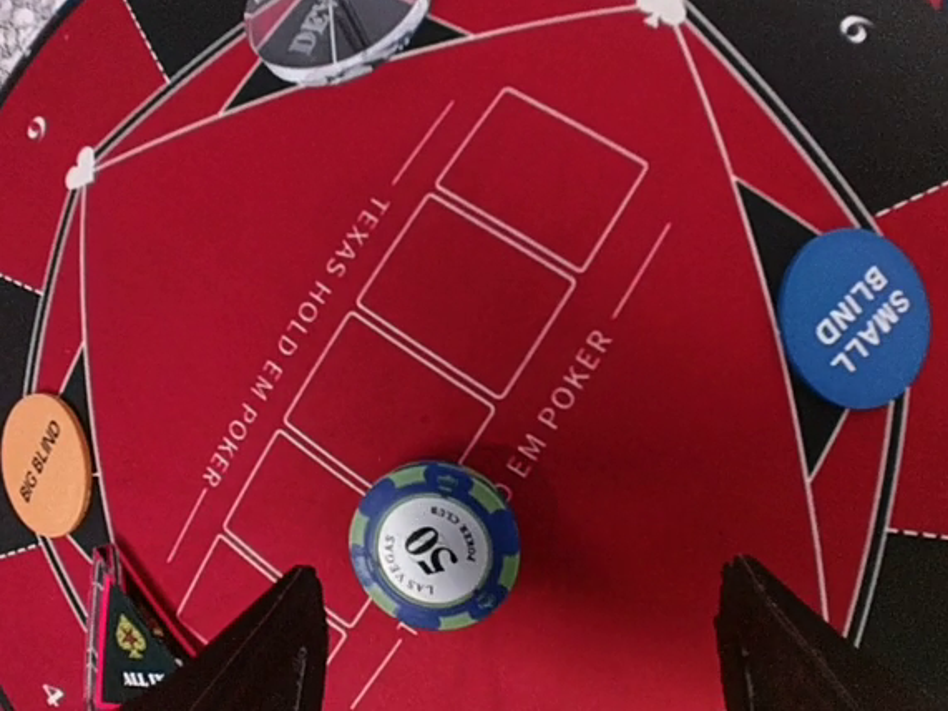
Need depth of the blue disc at x=854, y=304 from the camera.

Around 5.3 inches.

sideways + vertical offset from gripper axis to the blue disc at x=854, y=304

Adjust 3.5 inches right and 1.2 inches up.

How far must you still advance to be level with the orange disc at x=45, y=460?

Still 1.7 inches.

Left of the end effector or right of it, where's the orange disc at x=45, y=460?

Easy: left.

